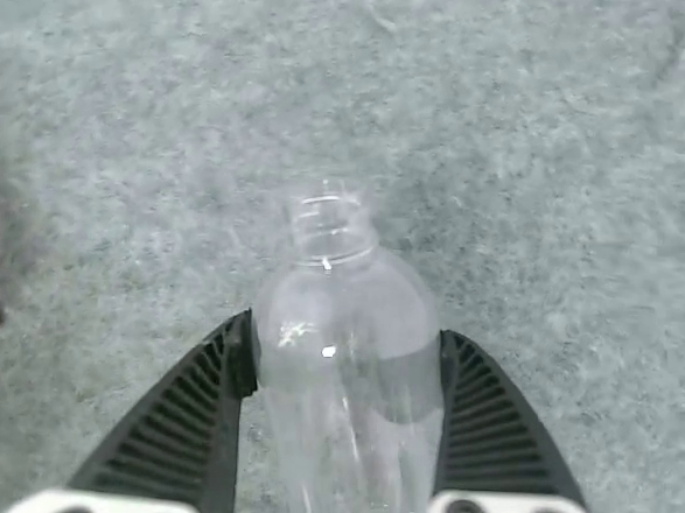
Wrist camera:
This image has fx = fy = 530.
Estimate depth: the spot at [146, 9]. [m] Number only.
0.250
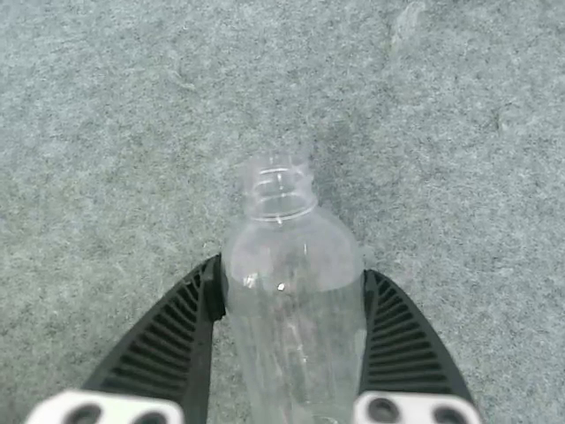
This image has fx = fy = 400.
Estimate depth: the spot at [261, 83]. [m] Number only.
0.242
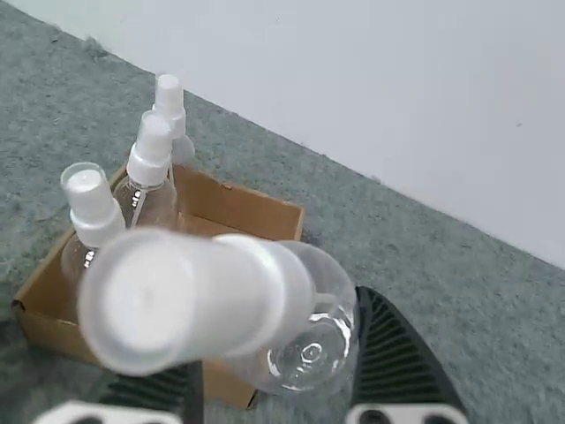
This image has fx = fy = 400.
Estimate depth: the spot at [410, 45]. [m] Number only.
0.393
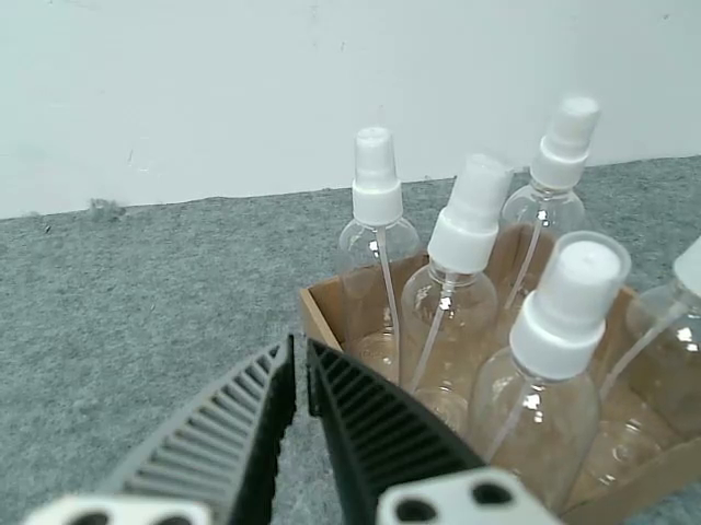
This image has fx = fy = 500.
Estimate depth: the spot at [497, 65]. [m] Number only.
0.504
